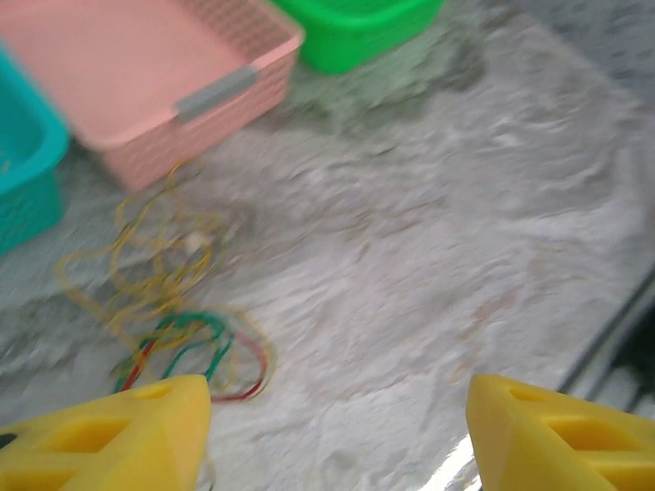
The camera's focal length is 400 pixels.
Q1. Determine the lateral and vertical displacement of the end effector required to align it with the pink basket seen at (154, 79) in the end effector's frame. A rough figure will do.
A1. 19 cm to the left and 5 cm up

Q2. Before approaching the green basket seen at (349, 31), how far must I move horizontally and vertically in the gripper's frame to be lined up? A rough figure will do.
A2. 1 cm to the right and 9 cm up

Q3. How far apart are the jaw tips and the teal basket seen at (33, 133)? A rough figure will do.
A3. About 32 cm

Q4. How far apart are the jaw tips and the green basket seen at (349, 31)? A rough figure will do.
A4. About 36 cm

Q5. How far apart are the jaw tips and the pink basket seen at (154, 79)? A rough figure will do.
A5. About 43 cm

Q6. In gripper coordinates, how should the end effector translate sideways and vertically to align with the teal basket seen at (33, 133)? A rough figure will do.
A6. 22 cm to the left and 2 cm up

